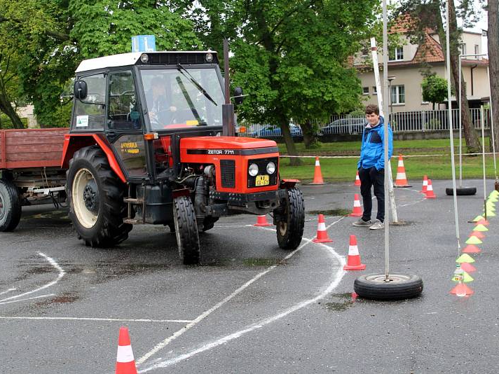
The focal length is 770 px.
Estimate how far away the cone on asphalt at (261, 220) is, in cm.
1383.6
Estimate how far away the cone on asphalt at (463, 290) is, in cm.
787.9
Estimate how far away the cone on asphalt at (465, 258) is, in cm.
864.8
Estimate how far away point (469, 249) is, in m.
9.883
